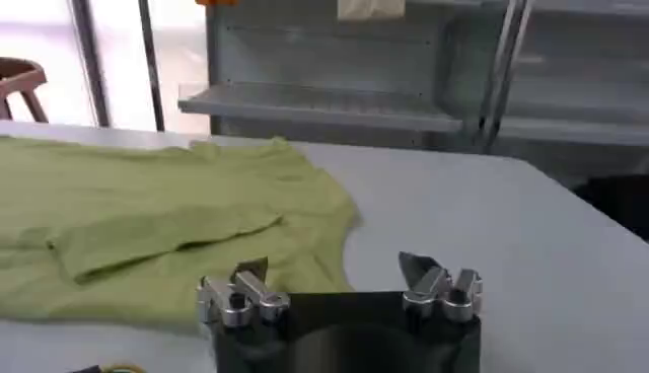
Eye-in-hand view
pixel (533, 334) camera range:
21 cm
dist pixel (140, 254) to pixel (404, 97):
123 cm
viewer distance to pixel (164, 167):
42 cm
